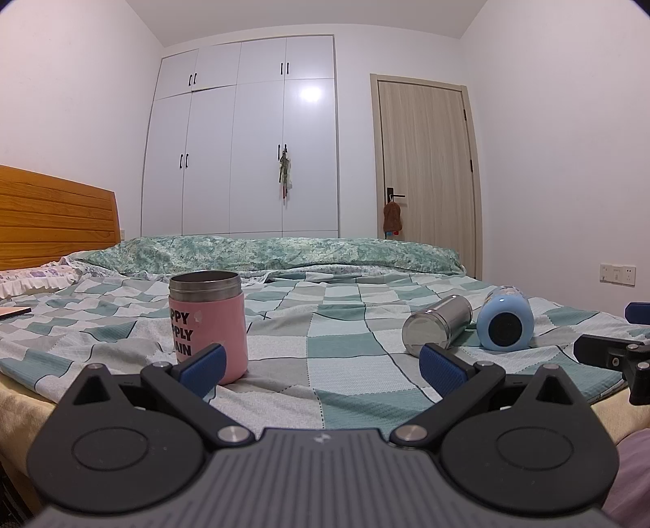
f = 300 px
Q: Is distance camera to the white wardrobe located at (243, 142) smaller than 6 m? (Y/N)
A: Y
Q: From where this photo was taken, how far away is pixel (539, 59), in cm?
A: About 122.8 cm
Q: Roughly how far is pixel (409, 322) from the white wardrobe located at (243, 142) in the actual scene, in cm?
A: About 235.6 cm
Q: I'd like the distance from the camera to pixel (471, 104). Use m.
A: About 2.267 m
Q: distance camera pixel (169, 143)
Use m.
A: About 2.292 m
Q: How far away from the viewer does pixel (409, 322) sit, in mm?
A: About 373 mm
